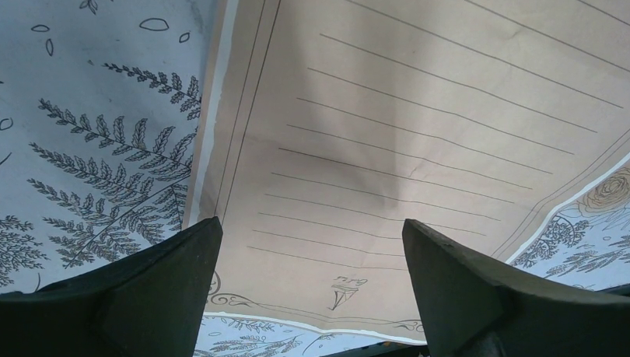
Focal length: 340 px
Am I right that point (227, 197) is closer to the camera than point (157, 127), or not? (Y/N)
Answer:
N
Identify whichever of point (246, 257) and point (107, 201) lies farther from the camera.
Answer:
It's point (246, 257).
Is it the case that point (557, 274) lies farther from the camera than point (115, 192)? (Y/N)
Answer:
Y
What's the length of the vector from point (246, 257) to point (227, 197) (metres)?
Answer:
Around 0.041 m.
